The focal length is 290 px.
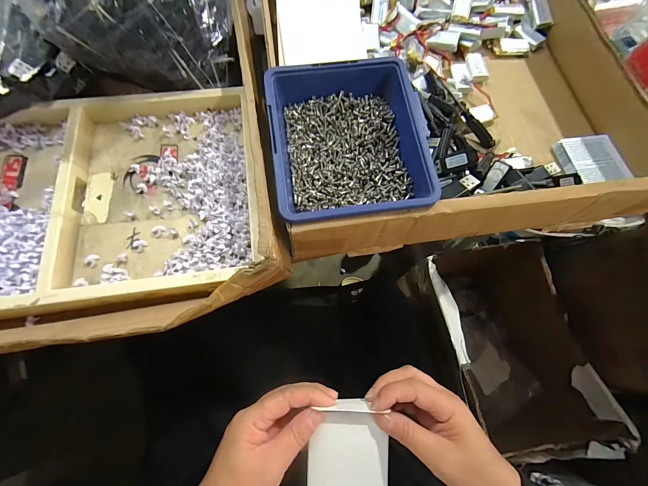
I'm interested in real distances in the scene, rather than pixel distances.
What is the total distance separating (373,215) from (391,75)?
0.140 m

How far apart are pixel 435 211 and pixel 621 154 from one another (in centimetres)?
23.5

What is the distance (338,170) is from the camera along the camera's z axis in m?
0.254

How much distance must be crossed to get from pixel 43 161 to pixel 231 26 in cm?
21.8

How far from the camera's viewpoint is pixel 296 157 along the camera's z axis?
0.803ft

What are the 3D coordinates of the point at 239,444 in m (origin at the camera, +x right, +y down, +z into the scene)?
(-0.063, 0.150, 0.213)

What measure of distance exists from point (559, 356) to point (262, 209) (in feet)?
2.428

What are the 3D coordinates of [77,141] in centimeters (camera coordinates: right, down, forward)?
(-22.2, -9.1, 25.6)

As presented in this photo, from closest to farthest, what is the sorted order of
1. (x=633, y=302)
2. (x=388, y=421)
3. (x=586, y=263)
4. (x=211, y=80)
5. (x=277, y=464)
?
(x=277, y=464) → (x=388, y=421) → (x=211, y=80) → (x=633, y=302) → (x=586, y=263)

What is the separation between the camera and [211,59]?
272mm

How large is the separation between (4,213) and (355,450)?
365 millimetres

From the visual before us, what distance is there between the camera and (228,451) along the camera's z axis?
0.701ft

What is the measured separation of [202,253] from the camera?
23.9 centimetres

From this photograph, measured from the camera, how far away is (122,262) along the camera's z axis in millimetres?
237

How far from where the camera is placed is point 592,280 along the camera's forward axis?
2.056 feet

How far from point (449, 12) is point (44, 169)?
0.457m

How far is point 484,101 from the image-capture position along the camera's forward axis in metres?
0.316

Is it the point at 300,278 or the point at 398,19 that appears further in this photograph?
the point at 300,278

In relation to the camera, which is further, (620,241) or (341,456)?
(620,241)

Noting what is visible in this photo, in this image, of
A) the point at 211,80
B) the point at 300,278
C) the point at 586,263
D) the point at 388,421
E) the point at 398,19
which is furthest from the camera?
the point at 300,278

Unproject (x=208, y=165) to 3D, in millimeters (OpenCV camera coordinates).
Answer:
(-108, -73, 267)

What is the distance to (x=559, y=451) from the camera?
21.33 inches

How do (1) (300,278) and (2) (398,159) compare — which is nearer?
(2) (398,159)
